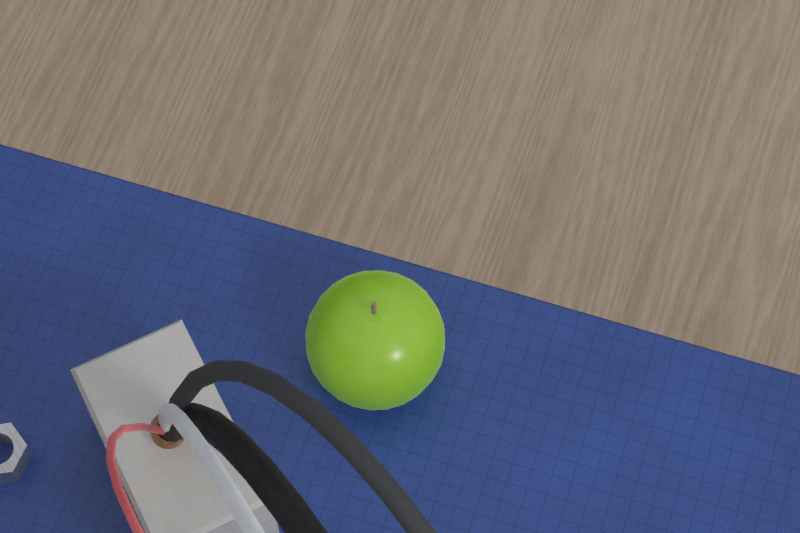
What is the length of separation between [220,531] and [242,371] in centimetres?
13.2

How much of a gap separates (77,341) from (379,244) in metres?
0.850

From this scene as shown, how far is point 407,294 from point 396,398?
0.050 meters

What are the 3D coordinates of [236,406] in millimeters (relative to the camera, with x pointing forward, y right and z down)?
(857, -82, 70)

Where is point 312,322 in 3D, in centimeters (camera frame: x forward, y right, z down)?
(82.6, -4.2, 2.7)

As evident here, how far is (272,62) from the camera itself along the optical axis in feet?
5.929

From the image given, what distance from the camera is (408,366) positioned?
811 mm

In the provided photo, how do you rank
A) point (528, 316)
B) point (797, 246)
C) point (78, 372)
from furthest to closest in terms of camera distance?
point (797, 246) > point (528, 316) > point (78, 372)

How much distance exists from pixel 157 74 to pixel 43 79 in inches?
4.70

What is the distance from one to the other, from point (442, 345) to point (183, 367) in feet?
0.414

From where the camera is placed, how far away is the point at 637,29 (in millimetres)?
1824

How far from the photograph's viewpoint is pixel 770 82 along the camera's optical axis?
1794mm

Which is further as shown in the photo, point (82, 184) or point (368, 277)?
point (82, 184)

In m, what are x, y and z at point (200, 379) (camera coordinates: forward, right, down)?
(0.702, -0.082, 0.046)

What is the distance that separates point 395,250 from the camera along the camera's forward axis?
5.598 feet

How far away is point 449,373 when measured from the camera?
0.864 m

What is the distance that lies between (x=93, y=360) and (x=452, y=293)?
0.633 feet

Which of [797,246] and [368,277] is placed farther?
[797,246]

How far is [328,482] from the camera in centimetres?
83.9

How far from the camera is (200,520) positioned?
0.761 metres

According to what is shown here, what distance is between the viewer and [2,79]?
179.8cm

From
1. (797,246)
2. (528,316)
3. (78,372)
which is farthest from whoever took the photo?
(797,246)

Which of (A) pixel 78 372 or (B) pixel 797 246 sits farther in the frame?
(B) pixel 797 246
